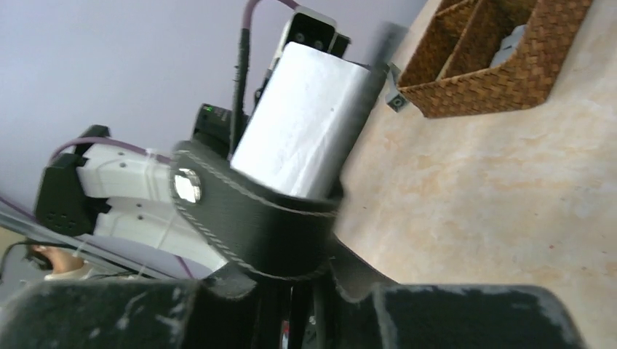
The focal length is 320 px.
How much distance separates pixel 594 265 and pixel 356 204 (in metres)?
0.35

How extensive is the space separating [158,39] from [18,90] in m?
0.28

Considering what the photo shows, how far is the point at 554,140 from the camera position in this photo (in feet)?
1.08

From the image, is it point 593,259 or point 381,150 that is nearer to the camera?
point 593,259

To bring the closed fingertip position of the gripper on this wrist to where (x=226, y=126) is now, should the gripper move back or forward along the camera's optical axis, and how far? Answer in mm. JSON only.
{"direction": "forward", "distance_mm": 174}

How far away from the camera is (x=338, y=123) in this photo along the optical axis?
0.263ft

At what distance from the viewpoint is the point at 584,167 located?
29.2 cm

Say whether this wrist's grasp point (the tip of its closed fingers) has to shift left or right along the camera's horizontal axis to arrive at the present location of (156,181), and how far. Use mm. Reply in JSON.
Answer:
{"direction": "left", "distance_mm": 174}

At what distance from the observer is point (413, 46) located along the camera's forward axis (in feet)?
2.29

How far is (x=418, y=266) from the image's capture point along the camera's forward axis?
15.40 inches

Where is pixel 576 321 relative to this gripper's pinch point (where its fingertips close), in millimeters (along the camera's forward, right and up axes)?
(93, 212, -92)

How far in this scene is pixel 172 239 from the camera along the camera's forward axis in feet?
1.43

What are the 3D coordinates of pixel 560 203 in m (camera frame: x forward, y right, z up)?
(0.293, 0.237, -0.025)

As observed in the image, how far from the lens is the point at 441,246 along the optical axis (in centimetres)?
37.8

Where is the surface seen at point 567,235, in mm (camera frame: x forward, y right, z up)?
(275, 229, -52)

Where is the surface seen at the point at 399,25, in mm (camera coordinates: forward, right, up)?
(796, 232, 386)

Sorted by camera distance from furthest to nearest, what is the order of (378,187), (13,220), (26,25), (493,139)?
1. (13,220)
2. (26,25)
3. (378,187)
4. (493,139)

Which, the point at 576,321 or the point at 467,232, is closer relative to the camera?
the point at 576,321

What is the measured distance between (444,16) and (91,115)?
0.70 metres

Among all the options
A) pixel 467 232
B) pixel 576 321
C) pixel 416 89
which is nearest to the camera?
pixel 576 321

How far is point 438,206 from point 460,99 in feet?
0.49

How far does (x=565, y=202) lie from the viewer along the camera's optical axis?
290mm

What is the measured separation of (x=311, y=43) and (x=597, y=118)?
28.7 centimetres

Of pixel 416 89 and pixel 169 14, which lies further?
pixel 169 14

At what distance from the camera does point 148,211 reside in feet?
1.38

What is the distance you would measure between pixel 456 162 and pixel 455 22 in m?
0.24

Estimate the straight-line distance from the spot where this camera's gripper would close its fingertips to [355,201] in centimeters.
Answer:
44.0
